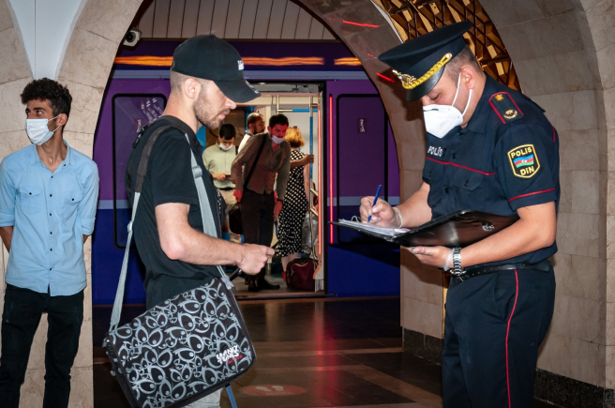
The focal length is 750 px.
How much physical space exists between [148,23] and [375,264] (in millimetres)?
3986

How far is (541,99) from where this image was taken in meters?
5.09

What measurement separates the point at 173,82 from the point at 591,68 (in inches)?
125

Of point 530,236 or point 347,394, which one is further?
point 347,394

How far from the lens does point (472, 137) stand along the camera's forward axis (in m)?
2.72

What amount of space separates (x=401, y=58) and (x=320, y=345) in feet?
14.9

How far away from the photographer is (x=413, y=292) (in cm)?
646

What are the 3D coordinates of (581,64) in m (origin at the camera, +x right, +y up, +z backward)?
(1.73, 0.88, -4.72)

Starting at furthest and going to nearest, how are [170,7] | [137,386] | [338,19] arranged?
1. [170,7]
2. [338,19]
3. [137,386]

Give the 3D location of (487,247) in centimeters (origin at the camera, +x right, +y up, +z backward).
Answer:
(61, -15, -255)

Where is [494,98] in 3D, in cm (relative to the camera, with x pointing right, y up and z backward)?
(67, 38, -267)

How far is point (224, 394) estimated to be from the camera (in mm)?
5404

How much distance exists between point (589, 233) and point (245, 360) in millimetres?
3212

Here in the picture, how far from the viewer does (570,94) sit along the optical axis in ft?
16.0

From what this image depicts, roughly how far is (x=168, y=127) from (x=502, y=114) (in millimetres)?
1150

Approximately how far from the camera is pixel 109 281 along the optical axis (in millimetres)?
8702

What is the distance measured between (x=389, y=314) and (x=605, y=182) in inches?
157

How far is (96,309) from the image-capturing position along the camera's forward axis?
8.56 m

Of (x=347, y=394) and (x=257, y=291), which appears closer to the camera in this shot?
(x=347, y=394)

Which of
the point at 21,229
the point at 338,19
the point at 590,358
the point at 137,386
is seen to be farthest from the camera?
the point at 338,19

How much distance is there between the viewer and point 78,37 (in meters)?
4.49

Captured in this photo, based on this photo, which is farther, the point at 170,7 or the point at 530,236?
the point at 170,7

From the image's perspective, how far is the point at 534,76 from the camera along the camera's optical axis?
5064mm
